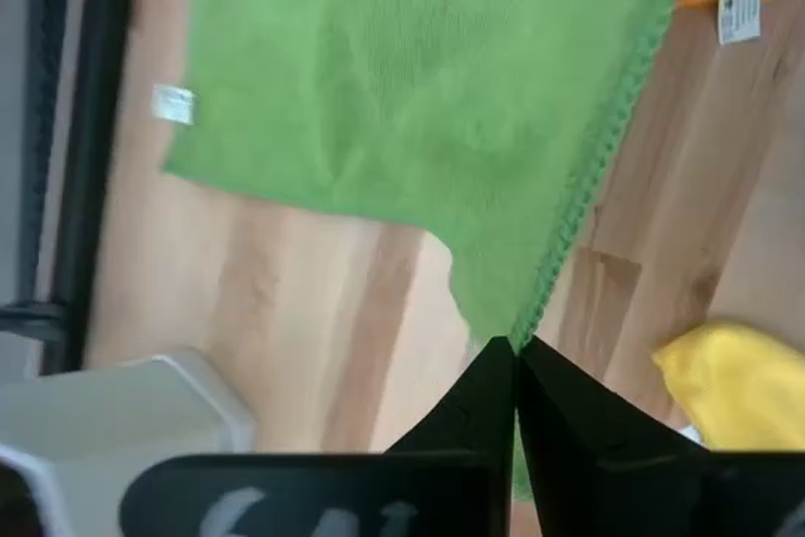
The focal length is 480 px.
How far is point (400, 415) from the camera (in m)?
0.318
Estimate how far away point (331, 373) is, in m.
0.322
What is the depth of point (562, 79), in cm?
26.8
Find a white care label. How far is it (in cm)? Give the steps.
Location: (735, 21)
Edges: (719, 22), (759, 22)
Span in the image = 759 - 719 = 40 px
Real span ≈ 2.1 cm
Depth = focal length * real span / span in the image = 480 * 2.1 / 40 = 25.2 cm
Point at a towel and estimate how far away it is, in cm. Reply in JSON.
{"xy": [427, 114], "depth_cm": 28.3}
